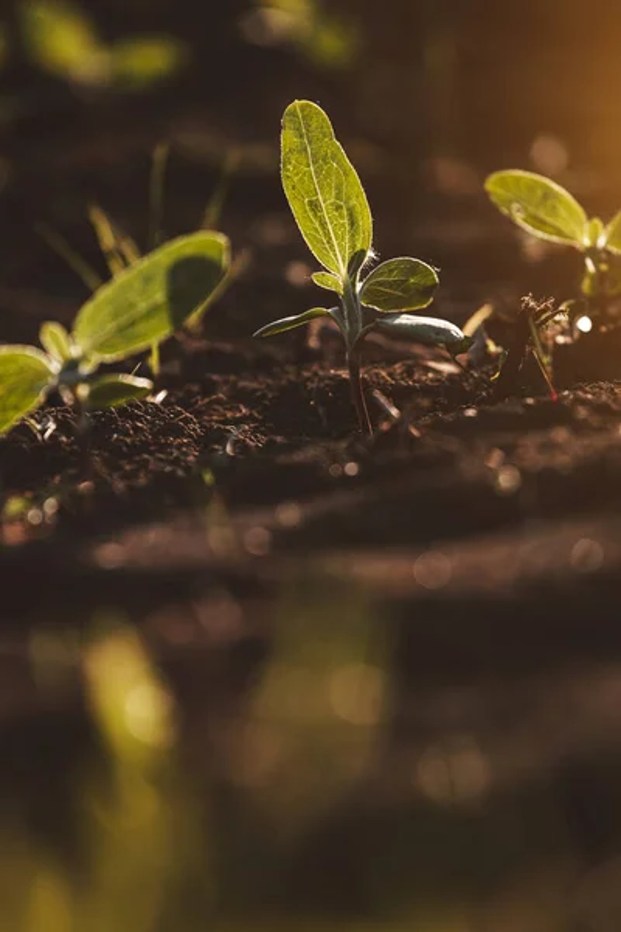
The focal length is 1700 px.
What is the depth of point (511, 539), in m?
0.341
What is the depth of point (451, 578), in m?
0.327
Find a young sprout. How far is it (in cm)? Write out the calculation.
Location: (351, 250)
Opposite edges: (289, 107), (370, 431)
Apparent size = √((370 - 289)² + (431 - 107)²) = 334 px
True size ≈ 8.3 cm
Depth = focal length × true size / apparent size = 1700 × 8.3 / 334 = 42.2 cm
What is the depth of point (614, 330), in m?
0.478
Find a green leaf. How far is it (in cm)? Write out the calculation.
Location: (323, 190)
Opposite edges: (295, 101), (346, 275)
Apparent size = √((346 - 295)² + (275 - 101)²) = 181 px
True size ≈ 4.5 cm
Depth = focal length × true size / apparent size = 1700 × 4.5 / 181 = 42.3 cm
